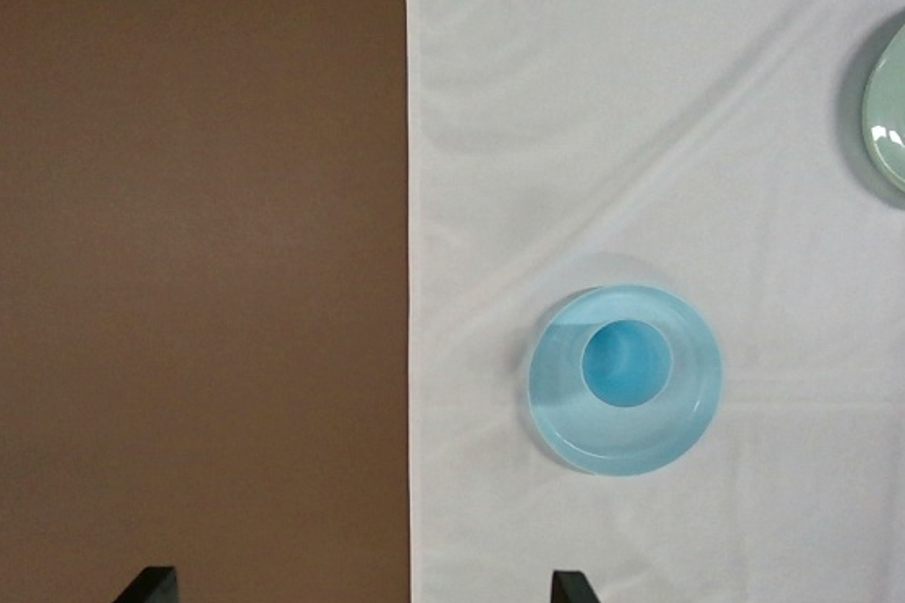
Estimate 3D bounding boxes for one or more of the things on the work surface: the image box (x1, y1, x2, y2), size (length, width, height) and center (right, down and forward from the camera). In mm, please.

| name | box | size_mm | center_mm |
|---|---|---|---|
| blue saucer | [528, 284, 722, 476] | [180, 180, 65] | [168, 79, 593] |

